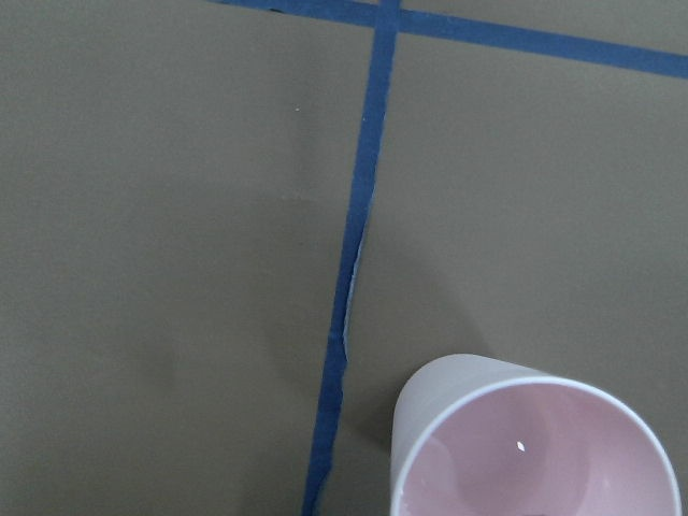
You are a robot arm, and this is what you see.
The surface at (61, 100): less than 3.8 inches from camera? No
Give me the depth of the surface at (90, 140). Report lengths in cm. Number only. 21.2
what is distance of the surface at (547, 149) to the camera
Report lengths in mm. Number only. 214
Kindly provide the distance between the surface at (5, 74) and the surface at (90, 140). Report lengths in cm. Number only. 4.6
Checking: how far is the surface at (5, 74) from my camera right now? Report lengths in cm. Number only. 21.1
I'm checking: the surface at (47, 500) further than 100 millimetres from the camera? Yes
